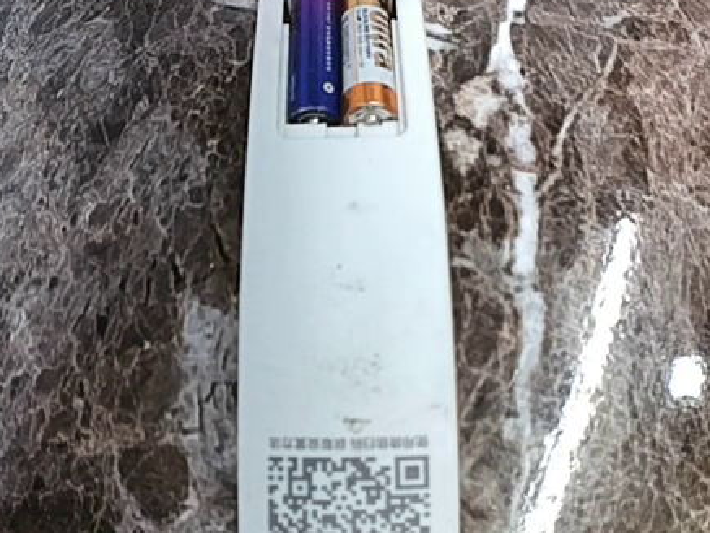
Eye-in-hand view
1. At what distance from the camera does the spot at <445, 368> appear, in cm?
Roughly 8.7 cm
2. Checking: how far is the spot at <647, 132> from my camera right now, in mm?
Roughly 121 mm
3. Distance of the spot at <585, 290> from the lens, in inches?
Roughly 4.4 in
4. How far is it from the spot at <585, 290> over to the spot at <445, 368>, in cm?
Roughly 4.3 cm
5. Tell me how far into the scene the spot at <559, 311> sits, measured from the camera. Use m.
Roughly 0.110 m
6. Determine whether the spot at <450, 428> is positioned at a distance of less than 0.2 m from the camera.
Yep
